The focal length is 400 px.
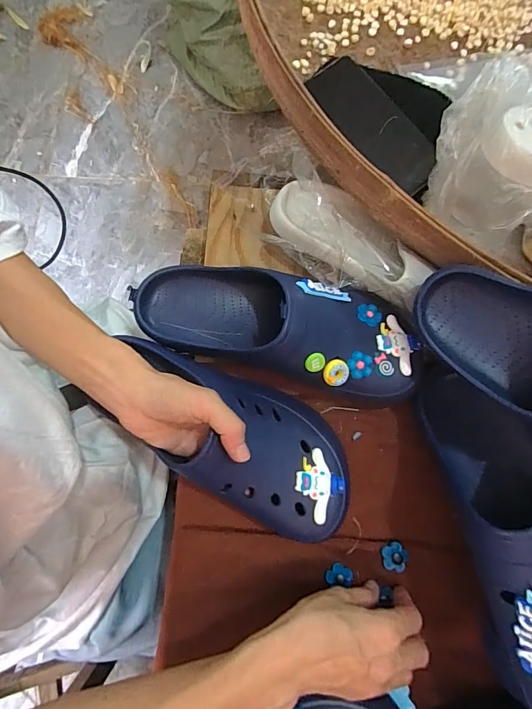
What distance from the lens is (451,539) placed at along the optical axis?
0.421m

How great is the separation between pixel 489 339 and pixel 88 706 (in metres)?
0.408

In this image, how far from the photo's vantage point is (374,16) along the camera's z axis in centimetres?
47.2

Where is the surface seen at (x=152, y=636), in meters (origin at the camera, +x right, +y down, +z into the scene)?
(-0.128, 0.318, 0.496)

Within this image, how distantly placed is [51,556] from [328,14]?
69.6 centimetres

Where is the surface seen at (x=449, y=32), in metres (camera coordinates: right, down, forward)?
(0.238, -0.418, 0.467)

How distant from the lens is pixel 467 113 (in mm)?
322

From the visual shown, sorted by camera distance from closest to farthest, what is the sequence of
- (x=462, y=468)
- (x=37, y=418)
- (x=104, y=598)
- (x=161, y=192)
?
1. (x=37, y=418)
2. (x=462, y=468)
3. (x=104, y=598)
4. (x=161, y=192)

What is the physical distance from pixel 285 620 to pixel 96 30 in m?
1.849

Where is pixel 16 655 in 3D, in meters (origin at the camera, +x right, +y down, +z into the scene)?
(-0.255, 0.305, 0.449)

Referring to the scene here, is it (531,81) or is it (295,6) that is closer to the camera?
(531,81)

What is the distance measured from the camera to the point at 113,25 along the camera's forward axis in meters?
1.362

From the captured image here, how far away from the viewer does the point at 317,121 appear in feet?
1.180

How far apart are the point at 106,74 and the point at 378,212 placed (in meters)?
1.390

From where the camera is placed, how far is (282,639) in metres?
0.316

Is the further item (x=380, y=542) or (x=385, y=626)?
(x=380, y=542)

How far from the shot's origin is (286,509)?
0.359m

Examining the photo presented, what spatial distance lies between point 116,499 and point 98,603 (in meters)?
0.118

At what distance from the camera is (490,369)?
1.105 feet

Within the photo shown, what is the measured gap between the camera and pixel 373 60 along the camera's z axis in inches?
18.43

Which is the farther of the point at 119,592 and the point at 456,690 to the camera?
the point at 119,592

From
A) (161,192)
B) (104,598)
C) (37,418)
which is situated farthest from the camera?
(161,192)

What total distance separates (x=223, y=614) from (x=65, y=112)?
1.508 meters
